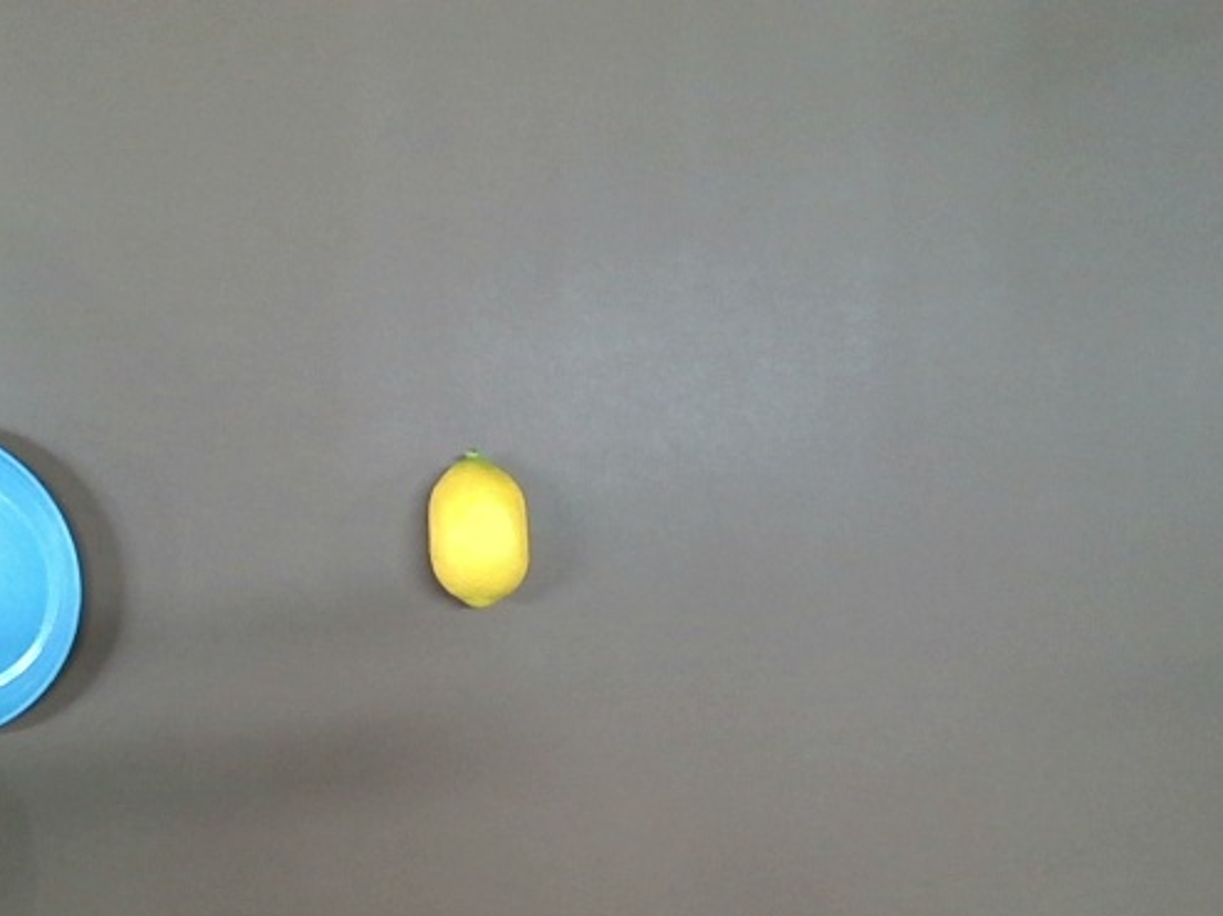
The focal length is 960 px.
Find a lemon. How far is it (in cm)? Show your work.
Location: (476, 501)
Endpoints: (479, 454), (479, 607)
Size in the image = 607 - 454 = 153 px
Actual size: about 9.1 cm
Depth = focal length * actual size / size in the image = 960 * 9.1 / 153 = 57.1 cm
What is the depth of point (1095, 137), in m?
0.582
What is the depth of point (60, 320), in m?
0.593
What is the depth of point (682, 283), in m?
0.592
